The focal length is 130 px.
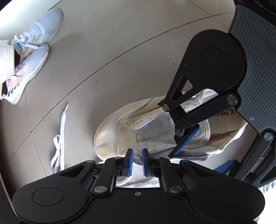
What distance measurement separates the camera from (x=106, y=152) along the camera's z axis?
0.189m

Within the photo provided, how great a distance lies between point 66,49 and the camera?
28.3 centimetres

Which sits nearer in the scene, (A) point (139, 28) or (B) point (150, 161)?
(B) point (150, 161)

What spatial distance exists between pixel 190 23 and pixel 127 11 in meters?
0.171

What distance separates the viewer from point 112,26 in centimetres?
26.3

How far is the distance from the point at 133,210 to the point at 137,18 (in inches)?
14.18

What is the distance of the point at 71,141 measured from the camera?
24.0 centimetres

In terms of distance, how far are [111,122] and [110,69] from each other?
121mm

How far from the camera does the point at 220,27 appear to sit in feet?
0.697

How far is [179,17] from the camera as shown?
0.234m

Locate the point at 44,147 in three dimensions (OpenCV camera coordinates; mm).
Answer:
(-239, 62, 256)

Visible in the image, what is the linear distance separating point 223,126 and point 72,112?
27.8cm

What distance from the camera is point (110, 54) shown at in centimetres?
24.9

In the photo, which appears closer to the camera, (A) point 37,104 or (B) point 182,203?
(B) point 182,203

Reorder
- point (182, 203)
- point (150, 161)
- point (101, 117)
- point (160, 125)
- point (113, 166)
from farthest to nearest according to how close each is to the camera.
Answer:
1. point (101, 117)
2. point (160, 125)
3. point (150, 161)
4. point (113, 166)
5. point (182, 203)

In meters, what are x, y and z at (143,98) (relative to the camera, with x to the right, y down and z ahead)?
(0.003, -0.039, 0.223)

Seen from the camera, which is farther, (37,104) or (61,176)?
(37,104)

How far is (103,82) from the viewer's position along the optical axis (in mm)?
242

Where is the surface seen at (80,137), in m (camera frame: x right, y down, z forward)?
(-0.119, 0.032, 0.237)

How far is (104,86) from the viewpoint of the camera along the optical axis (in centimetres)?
24.0

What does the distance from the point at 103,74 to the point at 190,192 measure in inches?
9.83

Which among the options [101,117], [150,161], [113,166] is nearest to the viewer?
[113,166]

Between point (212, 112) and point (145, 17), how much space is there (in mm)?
296
